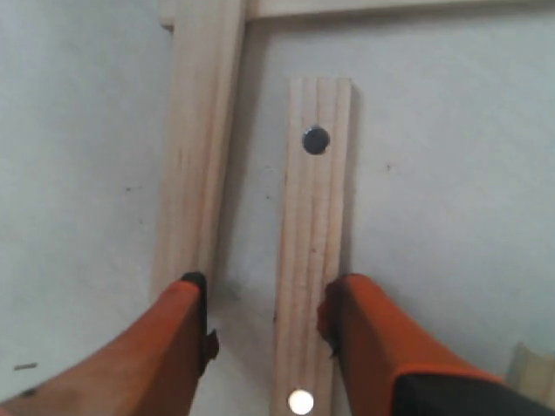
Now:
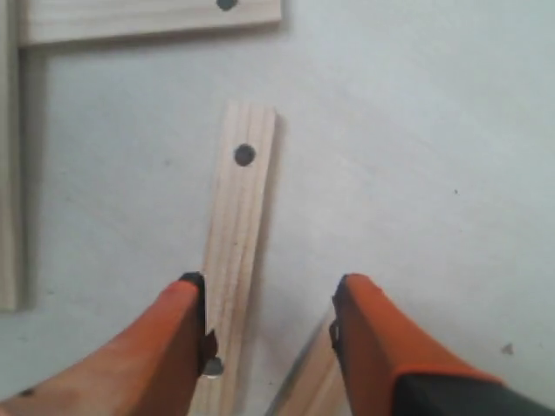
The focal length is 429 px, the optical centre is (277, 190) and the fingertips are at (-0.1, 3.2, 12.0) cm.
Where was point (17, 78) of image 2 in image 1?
[239, 54]
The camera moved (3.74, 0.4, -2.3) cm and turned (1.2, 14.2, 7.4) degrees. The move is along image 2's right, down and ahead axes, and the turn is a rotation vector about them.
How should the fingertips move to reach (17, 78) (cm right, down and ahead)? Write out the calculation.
In image 1: (239, 54)
Lens distortion: small
With the camera's turn undone = (239, 54) rotated by (-1.2, -14.2, -7.4) degrees = (110, 69)
Shift in x = 110 - 17 = 93 px
Pixels from centre = 110 - 277 = -167 px
Depth = (focal length · move right - pixels from centre · move ahead) / shift = (429 · 3.74 - (-167) · (-2.3)) / 93 = (1604.46 - 384.1) / 93 = 1220.36 / 93 = 13.1 cm
Right of the camera = (x - centre x) · depth / focal length = (17 - 277) · 13.1 / 429 = -7.9 cm
Down from the camera = (y - centre y) · depth / focal length = (78 - 190) · 13.1 / 429 = -3.4 cm
From the fingertips = (right, down, depth) - fingertips = (-7.9, -3.4, 13.1) - (-0.1, 3.2, 12.0) = (-7.8, -6.6, 1.1) cm
If I closed now, would that point be between the fingertips? no
